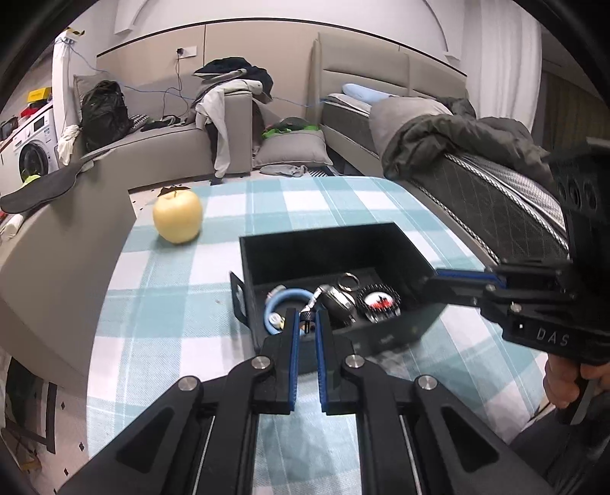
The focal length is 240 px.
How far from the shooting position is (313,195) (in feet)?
1.443

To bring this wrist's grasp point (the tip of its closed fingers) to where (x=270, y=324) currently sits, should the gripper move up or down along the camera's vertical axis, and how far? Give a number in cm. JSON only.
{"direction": "down", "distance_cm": 2.8}

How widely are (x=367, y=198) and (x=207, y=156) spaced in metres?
1.044

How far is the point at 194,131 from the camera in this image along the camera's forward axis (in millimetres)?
1002

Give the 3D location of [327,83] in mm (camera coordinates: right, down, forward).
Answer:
(179, -1360, 1432)

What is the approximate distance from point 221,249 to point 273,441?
9.63 inches

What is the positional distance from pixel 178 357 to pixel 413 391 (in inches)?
8.21

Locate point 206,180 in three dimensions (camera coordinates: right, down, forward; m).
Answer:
(-0.574, -0.467, 1.239)

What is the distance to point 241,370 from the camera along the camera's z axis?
0.074 meters

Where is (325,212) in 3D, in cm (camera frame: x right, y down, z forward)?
(3.7, -8.2, 39.9)

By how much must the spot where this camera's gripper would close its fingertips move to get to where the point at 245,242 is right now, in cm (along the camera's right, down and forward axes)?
(-5.6, -5.1, 8.7)

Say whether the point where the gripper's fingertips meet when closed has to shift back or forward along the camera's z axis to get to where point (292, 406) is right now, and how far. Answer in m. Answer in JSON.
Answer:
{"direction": "back", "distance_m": 0.064}

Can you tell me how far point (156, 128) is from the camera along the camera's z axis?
1046 millimetres

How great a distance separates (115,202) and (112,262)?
11.5 centimetres

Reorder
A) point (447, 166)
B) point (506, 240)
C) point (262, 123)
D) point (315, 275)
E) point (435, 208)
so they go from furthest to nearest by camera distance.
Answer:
point (262, 123) > point (435, 208) > point (447, 166) > point (506, 240) > point (315, 275)

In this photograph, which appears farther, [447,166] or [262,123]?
[262,123]

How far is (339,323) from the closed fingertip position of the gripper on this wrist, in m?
0.100

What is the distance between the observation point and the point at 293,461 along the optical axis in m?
0.133

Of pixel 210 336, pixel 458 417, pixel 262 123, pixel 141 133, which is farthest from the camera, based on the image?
pixel 262 123

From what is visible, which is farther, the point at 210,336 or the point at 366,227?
the point at 366,227

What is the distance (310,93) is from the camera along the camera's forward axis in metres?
1.528

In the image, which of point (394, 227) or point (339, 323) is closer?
point (339, 323)

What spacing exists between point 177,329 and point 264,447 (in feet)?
0.477

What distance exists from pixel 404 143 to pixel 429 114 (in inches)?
8.58

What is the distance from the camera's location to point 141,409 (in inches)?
5.57

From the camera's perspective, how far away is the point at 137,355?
181 mm

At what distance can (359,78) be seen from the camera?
4.748 ft
